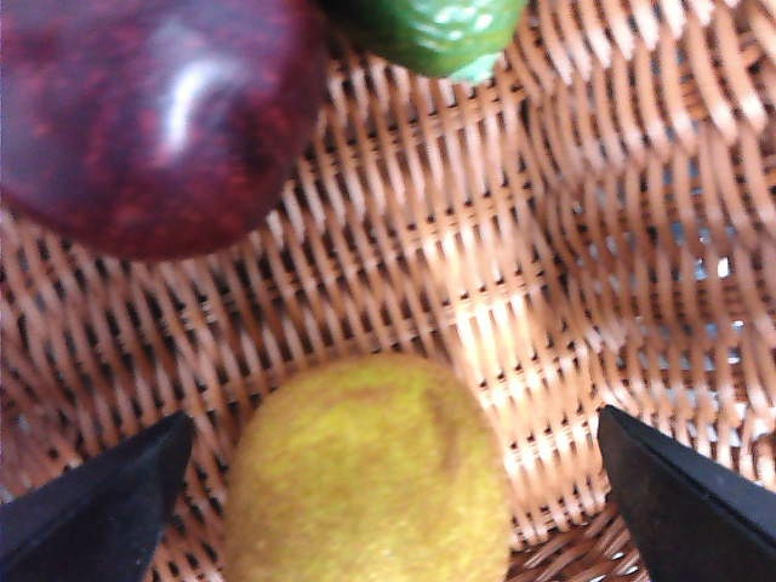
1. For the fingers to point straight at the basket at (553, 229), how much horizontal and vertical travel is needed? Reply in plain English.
Correction is 3.9 cm right and 3.6 cm up.
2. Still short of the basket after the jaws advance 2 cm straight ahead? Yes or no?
yes
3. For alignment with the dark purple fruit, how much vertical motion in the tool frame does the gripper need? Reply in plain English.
About 6.7 cm up.
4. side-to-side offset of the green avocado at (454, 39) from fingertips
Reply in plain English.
Close to 0.9 cm right.
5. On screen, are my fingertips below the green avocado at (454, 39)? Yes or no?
Yes.
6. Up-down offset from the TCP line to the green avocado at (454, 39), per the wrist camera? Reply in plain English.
Target offset 7.8 cm up.
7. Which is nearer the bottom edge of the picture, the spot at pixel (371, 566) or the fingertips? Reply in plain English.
The spot at pixel (371, 566) is closer to the bottom edge than the fingertips.
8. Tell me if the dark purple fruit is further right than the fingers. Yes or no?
no
